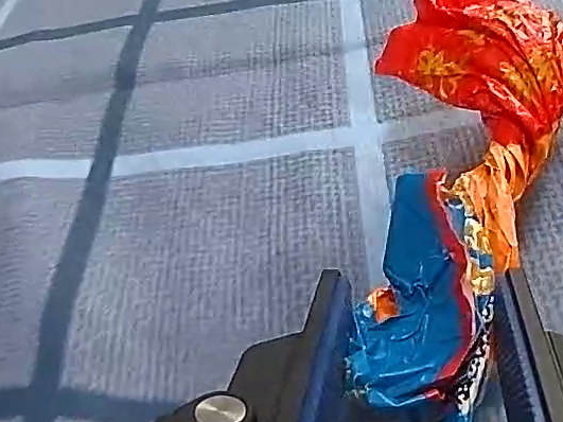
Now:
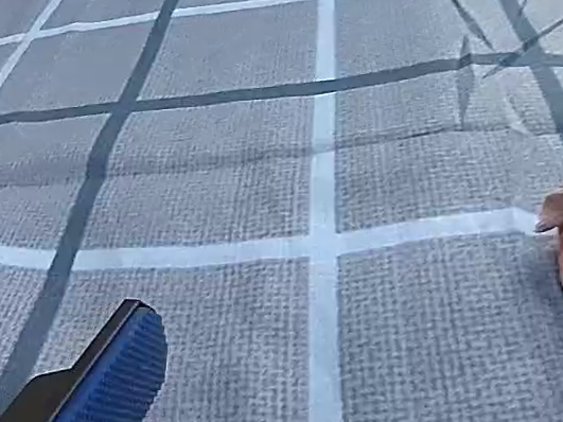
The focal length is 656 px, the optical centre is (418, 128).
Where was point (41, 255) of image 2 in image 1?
[77, 164]
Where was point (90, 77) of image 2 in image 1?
out of view
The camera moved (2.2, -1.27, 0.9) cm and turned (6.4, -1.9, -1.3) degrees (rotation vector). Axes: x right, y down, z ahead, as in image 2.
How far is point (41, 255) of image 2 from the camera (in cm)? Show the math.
Match in image 1: (77, 164)
Lens distortion: too large to triangulate
Depth by eye ≈ 22.4 cm
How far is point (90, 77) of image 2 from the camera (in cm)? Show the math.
Match in image 1: out of view, so can't triangulate
Depth by eye ≈ 33.4 cm
